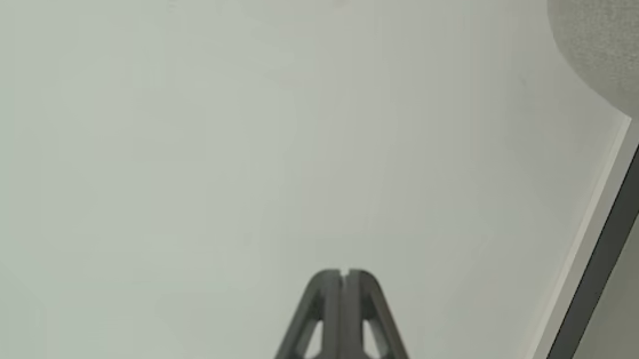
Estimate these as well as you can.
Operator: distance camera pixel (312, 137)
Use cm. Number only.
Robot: 65.8
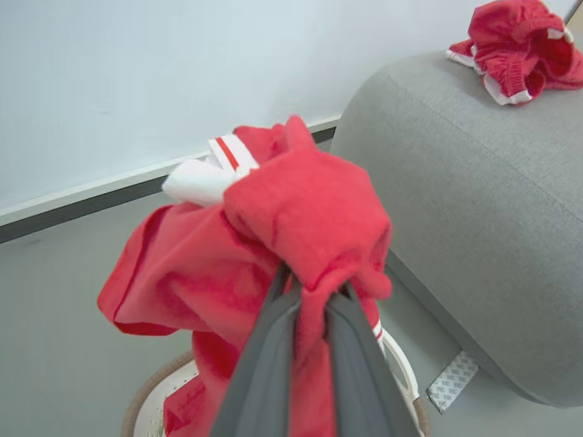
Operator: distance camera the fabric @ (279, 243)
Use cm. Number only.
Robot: 9.0
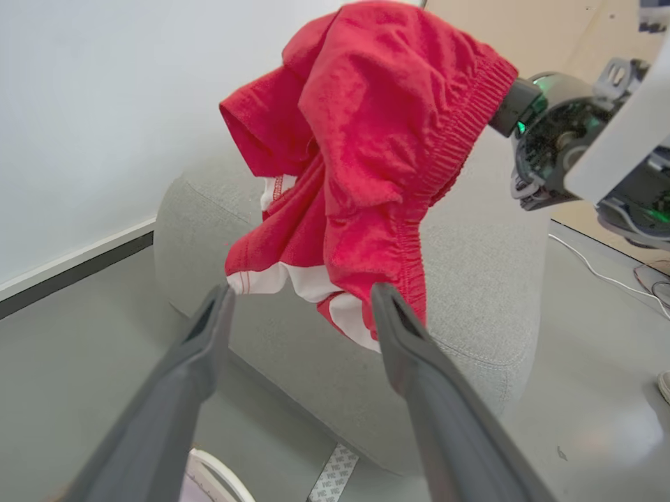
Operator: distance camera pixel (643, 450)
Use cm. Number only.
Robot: 73.9
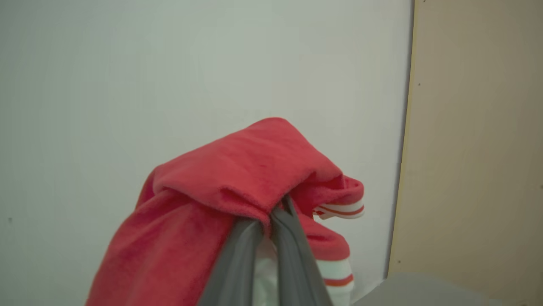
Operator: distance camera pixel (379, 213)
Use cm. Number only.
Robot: 83.8
